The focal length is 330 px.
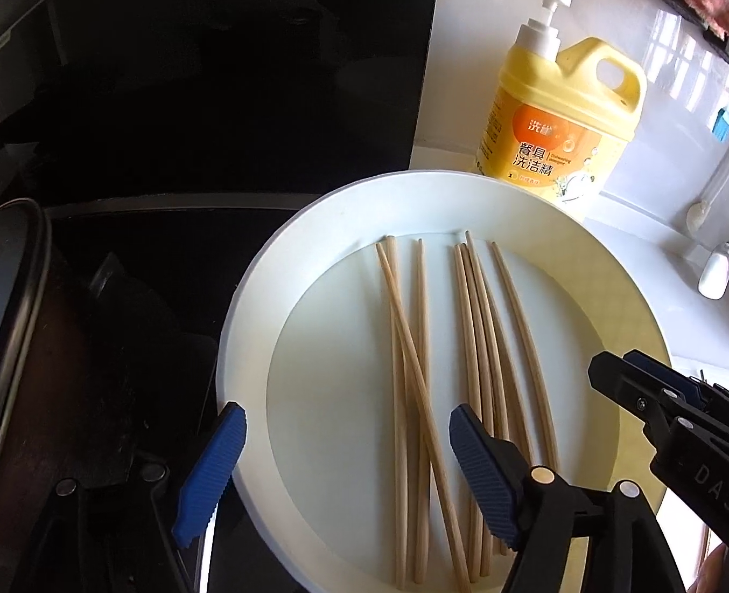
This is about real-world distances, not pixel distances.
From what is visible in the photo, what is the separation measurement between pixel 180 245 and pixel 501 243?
0.289m

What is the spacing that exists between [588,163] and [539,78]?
96 mm

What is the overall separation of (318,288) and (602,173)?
28.2 centimetres

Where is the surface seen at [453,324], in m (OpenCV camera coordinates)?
(0.060, 0.018, 0.218)

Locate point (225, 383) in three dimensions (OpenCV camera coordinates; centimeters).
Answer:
(-5.9, 3.6, 12.8)

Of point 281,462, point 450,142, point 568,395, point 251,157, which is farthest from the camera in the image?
point 450,142

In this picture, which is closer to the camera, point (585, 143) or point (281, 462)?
point (281, 462)

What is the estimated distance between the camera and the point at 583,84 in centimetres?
17.4

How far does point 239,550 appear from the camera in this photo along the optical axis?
14.6 cm

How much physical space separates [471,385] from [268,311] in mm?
130

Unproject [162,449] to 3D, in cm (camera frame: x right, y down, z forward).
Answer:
(-10.4, 7.7, 13.4)

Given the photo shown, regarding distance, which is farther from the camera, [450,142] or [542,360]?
[450,142]

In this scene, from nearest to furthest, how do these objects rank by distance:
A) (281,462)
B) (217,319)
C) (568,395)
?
1. (281,462)
2. (568,395)
3. (217,319)

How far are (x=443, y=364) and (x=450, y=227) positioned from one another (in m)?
0.115

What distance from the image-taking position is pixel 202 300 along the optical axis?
9.58 inches

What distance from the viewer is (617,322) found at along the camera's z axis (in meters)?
0.205

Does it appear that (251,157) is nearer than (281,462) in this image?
No

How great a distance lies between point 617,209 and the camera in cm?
33.7

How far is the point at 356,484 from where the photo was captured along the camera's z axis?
6.17 inches

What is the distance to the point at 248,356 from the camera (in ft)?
0.528

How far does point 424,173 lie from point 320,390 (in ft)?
0.530

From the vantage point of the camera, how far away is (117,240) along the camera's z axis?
28.0 cm

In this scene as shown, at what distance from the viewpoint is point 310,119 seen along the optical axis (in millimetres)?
240
